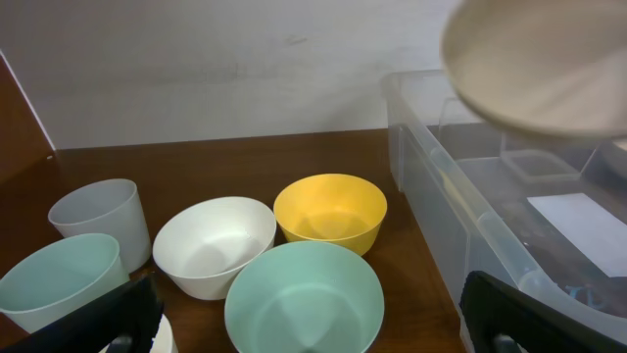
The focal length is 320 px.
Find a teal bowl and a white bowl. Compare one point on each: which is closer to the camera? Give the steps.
Teal bowl: pixel (304, 308), depth ≈ 28.0 cm
White bowl: pixel (218, 234), depth ≈ 36.5 cm
Comparison: 28.0 < 36.5
Closer: teal bowl
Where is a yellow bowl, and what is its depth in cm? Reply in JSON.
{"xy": [331, 206], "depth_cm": 39.8}
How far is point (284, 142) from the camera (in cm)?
59.4
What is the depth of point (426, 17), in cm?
52.0
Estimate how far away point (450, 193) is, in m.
0.226
